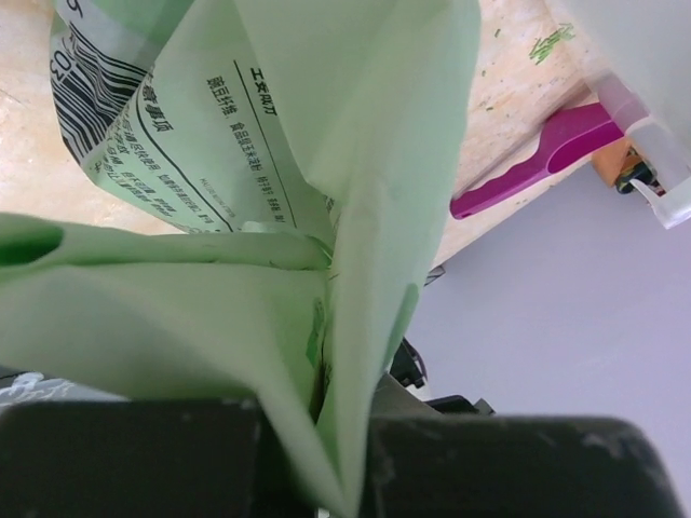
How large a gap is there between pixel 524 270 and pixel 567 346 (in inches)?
5.91

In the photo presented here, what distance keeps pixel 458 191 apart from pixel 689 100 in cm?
36.7

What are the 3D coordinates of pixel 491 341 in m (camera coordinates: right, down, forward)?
(0.275, 0.156, 0.893)

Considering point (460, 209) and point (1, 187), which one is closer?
point (1, 187)

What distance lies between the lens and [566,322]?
0.824 m

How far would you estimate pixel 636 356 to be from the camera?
30.34 inches

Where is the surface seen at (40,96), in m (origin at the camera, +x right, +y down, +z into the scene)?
(-0.115, -0.061, 0.168)

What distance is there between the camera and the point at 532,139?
50.3cm

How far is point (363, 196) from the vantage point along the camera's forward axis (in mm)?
86

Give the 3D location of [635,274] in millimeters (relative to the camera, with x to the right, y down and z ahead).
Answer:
(467, 25, 769)

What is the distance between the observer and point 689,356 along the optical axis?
735mm

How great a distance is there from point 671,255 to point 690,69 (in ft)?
2.319

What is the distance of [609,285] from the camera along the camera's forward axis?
789 millimetres

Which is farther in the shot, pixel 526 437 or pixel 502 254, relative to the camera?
pixel 502 254

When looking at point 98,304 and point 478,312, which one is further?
point 478,312

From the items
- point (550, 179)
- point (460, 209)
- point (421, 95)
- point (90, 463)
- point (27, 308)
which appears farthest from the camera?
point (550, 179)

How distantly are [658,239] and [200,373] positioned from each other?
85.9 centimetres

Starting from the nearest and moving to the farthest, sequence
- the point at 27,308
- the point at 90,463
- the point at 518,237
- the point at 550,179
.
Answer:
the point at 90,463, the point at 27,308, the point at 550,179, the point at 518,237

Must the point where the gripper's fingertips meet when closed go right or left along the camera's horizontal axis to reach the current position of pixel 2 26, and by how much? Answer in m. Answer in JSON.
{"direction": "left", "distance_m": 0.101}

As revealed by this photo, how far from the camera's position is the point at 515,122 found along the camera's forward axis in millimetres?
435

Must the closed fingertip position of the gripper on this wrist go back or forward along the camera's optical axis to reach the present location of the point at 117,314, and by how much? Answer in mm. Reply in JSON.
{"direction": "back", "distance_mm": 85}

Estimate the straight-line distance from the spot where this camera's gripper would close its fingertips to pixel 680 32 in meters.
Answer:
0.152

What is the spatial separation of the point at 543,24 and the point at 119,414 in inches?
13.82

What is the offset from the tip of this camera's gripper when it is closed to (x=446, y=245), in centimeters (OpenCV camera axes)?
(16.5, -4.1, 59.4)

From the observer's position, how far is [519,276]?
0.863 meters

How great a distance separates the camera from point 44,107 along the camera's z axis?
0.173 m
